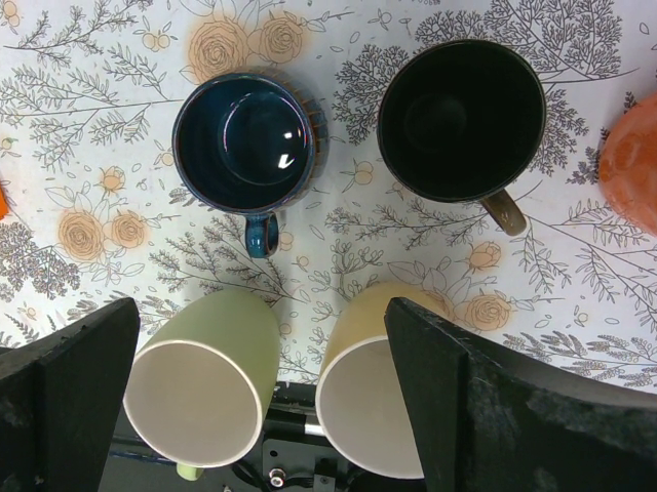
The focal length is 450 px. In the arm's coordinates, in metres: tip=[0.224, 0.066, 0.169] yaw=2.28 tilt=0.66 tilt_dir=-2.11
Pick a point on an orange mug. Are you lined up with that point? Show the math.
Orange mug: at (648, 154)
Going straight down, the gripper lands at: (319, 220)
Error right in the image ≈ 0.157 m
Error up in the image ≈ 0.047 m
Image right, in the arm's axes = (cos(yaw), sin(yaw)) = (cos(2.28), sin(2.28)) = (-0.651, 0.759)
Image up, in the arm's axes = (-sin(yaw), cos(yaw)) = (-0.759, -0.651)
Move = error right × image right + error up × image up = 0.157 × (-0.651, 0.759) + 0.047 × (-0.759, -0.651) = (-0.138, 0.089) m
Target = tip + move = (0.224, 0.066) + (-0.138, 0.089) = (0.086, 0.155) m
Distance to move = √((-0.138)² + 0.089²) = 0.164 m
Lined up (within 0.02 m)? 0.164 ≥ 0.02, so no
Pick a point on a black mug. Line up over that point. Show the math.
Black mug: at (463, 107)
Going straight down, the gripper lands at: (319, 220)
Error right in the image ≈ 0.082 m
Error up in the image ≈ 0.072 m
Image right, in the arm's axes = (cos(yaw), sin(yaw)) = (cos(2.28), sin(2.28)) = (-0.651, 0.759)
Image up, in the arm's axes = (-sin(yaw), cos(yaw)) = (-0.759, -0.651)
Move = error right × image right + error up × image up = 0.082 × (-0.651, 0.759) + 0.072 × (-0.759, -0.651) = (-0.108, 0.015) m
Target = tip + move = (0.224, 0.066) + (-0.108, 0.015) = (0.116, 0.081) m
Distance to move = √((-0.108)² + 0.015²) = 0.109 m
Lined up to begin with (within 0.02 m)? 0.109 ≥ 0.02, so no
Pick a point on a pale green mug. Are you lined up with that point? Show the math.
Pale green mug: at (203, 376)
Going straight down, the gripper lands at: (319, 220)
Error right in the image ≈ -0.068 m
Error up in the image ≈ -0.100 m
Image right, in the arm's axes = (cos(yaw), sin(yaw)) = (cos(2.28), sin(2.28)) = (-0.651, 0.759)
Image up, in the arm's axes = (-sin(yaw), cos(yaw)) = (-0.759, -0.651)
Move = error right × image right + error up × image up = -0.068 × (-0.651, 0.759) + (-0.100) × (-0.759, -0.651) = (0.120, 0.013) m
Target = tip + move = (0.224, 0.066) + (0.120, 0.013) = (0.344, 0.079) m
Distance to move = √(0.120² + 0.013²) = 0.121 m
Lined up (within 0.02 m)? 0.121 ≥ 0.02, so no
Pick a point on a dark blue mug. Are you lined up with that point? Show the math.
Dark blue mug: at (248, 132)
Going straight down, the gripper lands at: (319, 220)
Error right in the image ≈ -0.047 m
Error up in the image ≈ 0.057 m
Image right, in the arm's axes = (cos(yaw), sin(yaw)) = (cos(2.28), sin(2.28)) = (-0.651, 0.759)
Image up, in the arm's axes = (-sin(yaw), cos(yaw)) = (-0.759, -0.651)
Move = error right × image right + error up × image up = -0.047 × (-0.651, 0.759) + 0.057 × (-0.759, -0.651) = (-0.013, -0.073) m
Target = tip + move = (0.224, 0.066) + (-0.013, -0.073) = (0.211, -0.007) m
Distance to move = √((-0.013)² + (-0.073)²) = 0.074 m
Lined up (within 0.02 m)? 0.074 ≥ 0.02, so no
